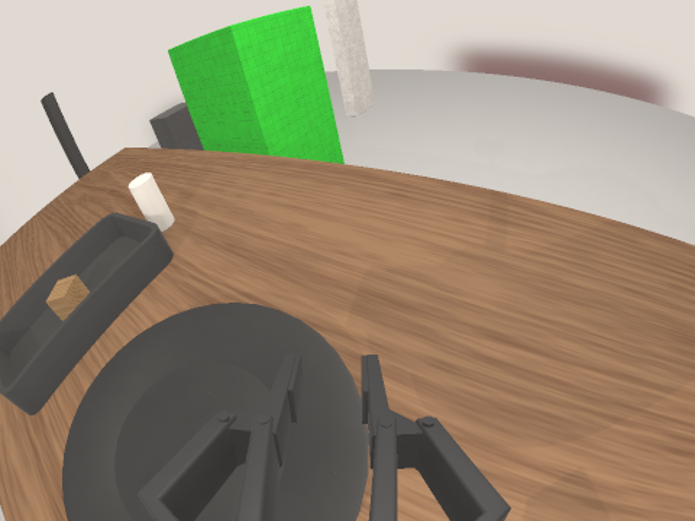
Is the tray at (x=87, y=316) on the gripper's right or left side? Left
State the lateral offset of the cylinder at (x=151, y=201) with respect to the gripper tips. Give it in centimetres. Left: 25 cm
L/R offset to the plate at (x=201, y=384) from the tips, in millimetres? Left: 103 mm
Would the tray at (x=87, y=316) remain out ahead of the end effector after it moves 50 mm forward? Yes
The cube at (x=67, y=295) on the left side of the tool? Yes
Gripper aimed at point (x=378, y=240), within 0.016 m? No
